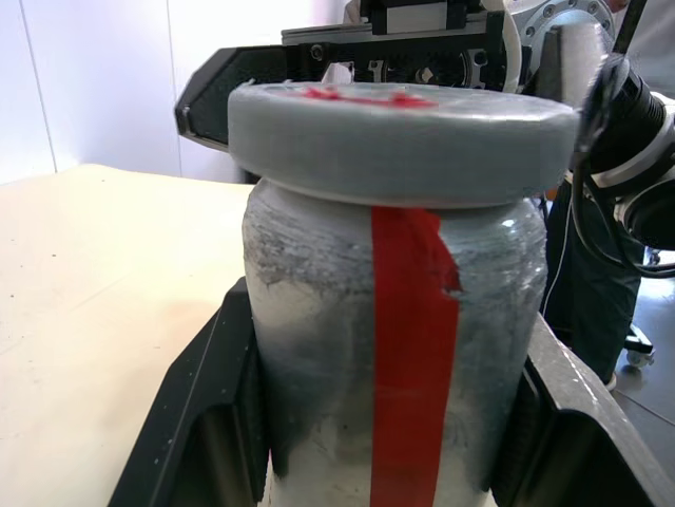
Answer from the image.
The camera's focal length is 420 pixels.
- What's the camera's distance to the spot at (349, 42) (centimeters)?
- Approximately 12.9 centimeters.
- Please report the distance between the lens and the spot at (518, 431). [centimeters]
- Roughly 6.4 centimeters.
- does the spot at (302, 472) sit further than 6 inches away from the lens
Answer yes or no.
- No
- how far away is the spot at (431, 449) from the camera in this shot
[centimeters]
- The camera is 6.1 centimeters from the spot at (431, 449).
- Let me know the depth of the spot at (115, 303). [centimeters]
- Roughly 35.2 centimeters from the viewpoint.
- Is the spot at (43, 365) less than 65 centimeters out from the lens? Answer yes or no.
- Yes
